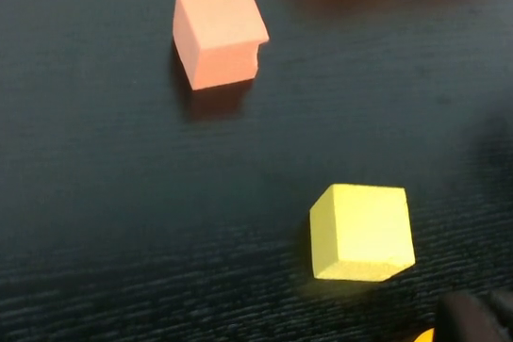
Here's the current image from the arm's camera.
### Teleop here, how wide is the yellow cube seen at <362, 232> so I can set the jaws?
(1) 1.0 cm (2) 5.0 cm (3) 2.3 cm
2

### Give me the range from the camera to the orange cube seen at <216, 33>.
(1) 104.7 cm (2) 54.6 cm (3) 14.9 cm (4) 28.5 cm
4

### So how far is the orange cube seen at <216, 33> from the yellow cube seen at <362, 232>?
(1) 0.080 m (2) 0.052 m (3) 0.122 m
3

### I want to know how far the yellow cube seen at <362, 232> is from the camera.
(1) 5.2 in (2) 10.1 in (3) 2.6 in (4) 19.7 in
2

